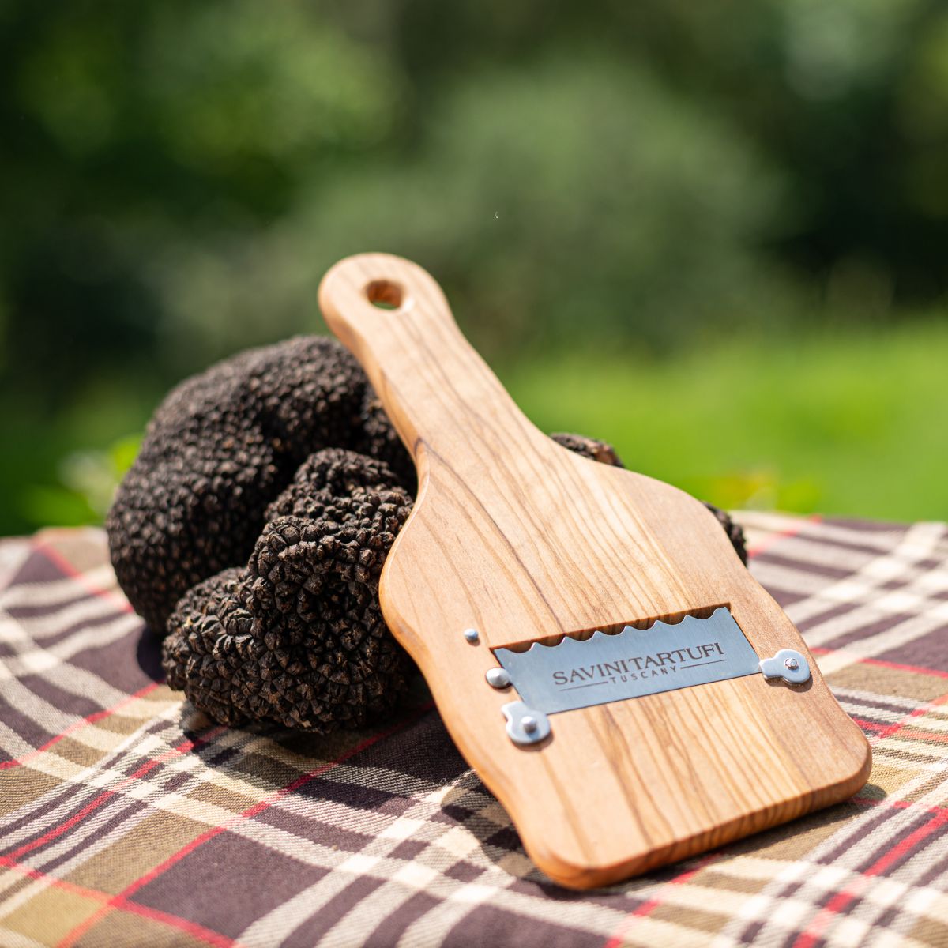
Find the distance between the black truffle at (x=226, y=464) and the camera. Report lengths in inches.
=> 17.6 inches
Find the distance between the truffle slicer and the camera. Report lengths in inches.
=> 15.1 inches
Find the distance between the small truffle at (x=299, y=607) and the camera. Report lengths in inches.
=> 15.5 inches
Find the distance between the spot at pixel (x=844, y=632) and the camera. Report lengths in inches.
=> 18.4 inches
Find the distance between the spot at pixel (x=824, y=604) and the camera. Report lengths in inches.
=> 19.4 inches
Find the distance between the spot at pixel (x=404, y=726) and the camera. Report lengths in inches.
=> 16.4 inches
